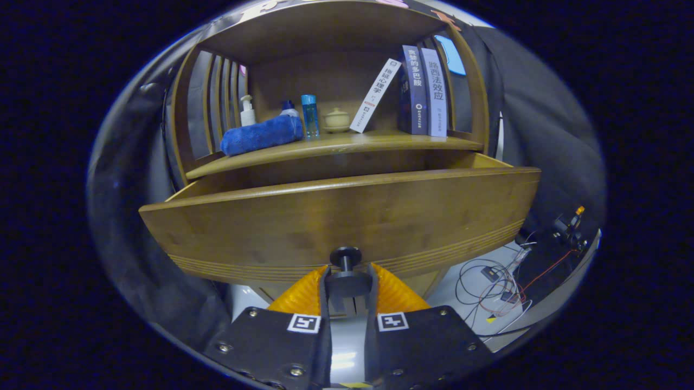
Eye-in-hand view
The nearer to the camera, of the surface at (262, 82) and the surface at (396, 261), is the surface at (396, 261).
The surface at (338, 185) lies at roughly 11.6 centimeters from the camera.
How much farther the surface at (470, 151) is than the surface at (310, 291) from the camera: 15.5 centimeters.
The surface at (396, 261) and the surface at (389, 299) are 6.9 centimeters apart.
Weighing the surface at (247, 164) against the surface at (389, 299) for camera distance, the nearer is the surface at (389, 299).
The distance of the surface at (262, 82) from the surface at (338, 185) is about 59.5 centimeters.
